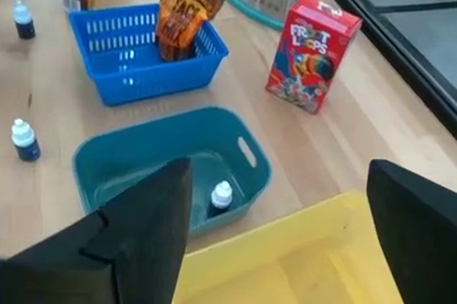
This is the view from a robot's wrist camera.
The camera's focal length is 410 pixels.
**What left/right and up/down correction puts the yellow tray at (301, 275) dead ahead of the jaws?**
Right by 38 mm; down by 210 mm

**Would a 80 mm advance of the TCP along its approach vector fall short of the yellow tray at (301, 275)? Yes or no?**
Yes

